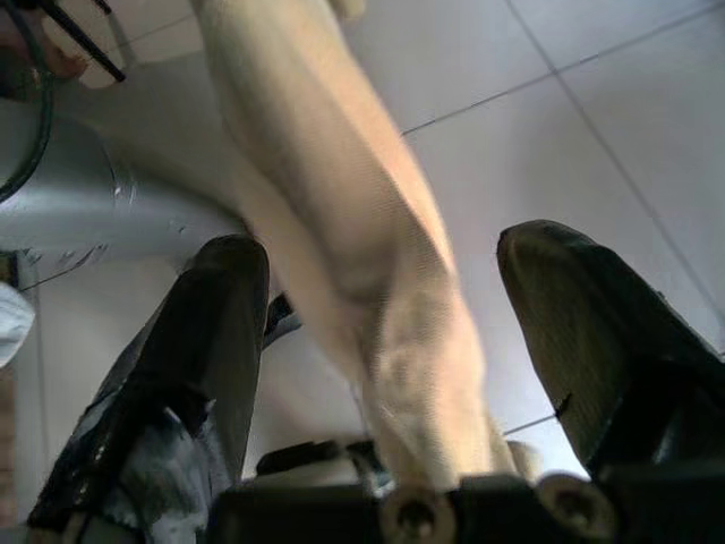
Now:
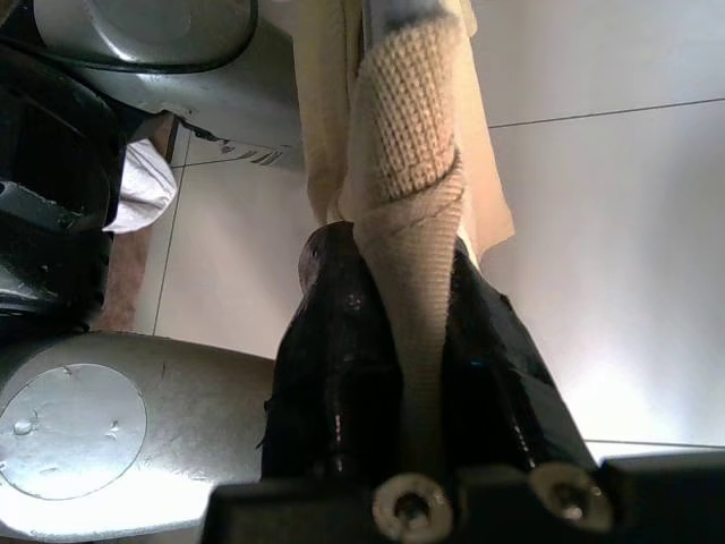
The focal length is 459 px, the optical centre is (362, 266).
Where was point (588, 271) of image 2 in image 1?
[477, 263]
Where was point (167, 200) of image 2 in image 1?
[23, 327]
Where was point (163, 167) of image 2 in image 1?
[8, 294]
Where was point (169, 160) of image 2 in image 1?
[15, 285]
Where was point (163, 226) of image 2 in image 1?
[29, 357]
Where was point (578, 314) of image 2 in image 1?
[482, 306]
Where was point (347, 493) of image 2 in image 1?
on the gripper
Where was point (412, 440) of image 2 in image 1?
moved
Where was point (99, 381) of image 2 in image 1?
out of view
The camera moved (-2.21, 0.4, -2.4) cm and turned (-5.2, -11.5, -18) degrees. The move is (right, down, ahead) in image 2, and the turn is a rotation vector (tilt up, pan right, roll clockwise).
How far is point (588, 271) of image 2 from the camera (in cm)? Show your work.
In image 1: (477, 263)
Lens distortion: small
Without the rotation = (477, 263) rotated by (5.2, 11.5, 18) degrees = (582, 274)
Parallax in x = 582 - 588 = -6 px, too small to triangulate
Depth: about 69.1 cm
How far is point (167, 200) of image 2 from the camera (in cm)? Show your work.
In image 1: (23, 327)
Lens distortion: small
Without the rotation = (23, 327) rotated by (5.2, 11.5, 18) degrees = (151, 199)
Parallax in x = 151 - 167 = -16 px
Pixels from centre = 151 - 362 = -211 px
Depth = (focal length * move right - pixels from centre * move ahead) / parallax = (459 * (-2.21) - (-211) * (-2.4)) / (-16) = (-1014.39 - 506.4) / (-16) = -1520.79 / (-16) = 95.0 cm
